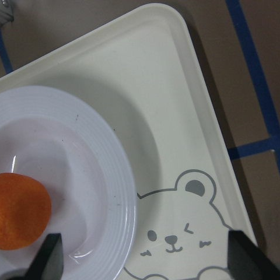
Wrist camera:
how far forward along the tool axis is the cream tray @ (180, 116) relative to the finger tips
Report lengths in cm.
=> ~9.4 cm
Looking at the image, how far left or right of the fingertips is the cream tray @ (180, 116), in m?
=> 0.040 m to the right
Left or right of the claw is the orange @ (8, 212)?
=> Left
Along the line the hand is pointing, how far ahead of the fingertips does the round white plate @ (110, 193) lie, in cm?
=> ~8.8 cm
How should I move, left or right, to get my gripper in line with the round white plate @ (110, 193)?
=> Left
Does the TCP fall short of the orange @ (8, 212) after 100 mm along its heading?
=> No
